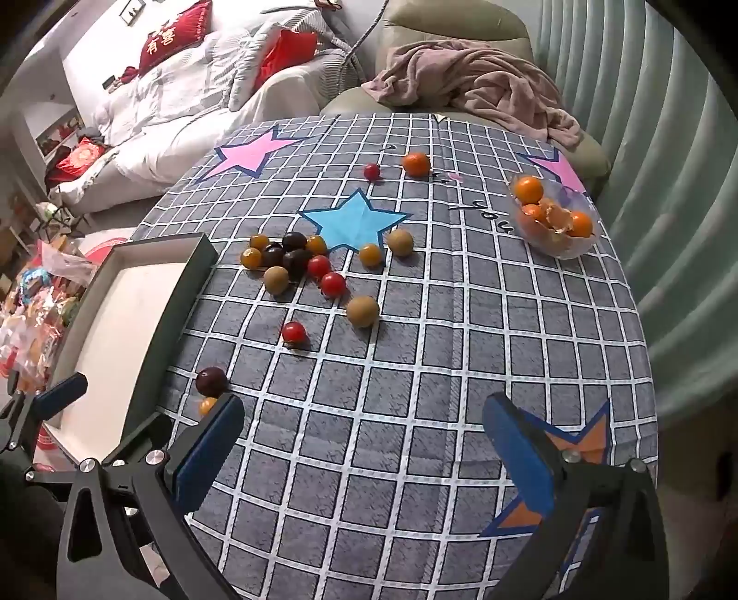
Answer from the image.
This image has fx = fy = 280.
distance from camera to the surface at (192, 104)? 1140 millimeters
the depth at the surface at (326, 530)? 156 millimeters
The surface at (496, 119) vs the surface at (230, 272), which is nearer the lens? the surface at (230, 272)
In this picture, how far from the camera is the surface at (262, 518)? 160 millimeters
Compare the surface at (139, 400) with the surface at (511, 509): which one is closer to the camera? the surface at (511, 509)
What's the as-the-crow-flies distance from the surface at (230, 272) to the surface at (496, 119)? 840 millimeters
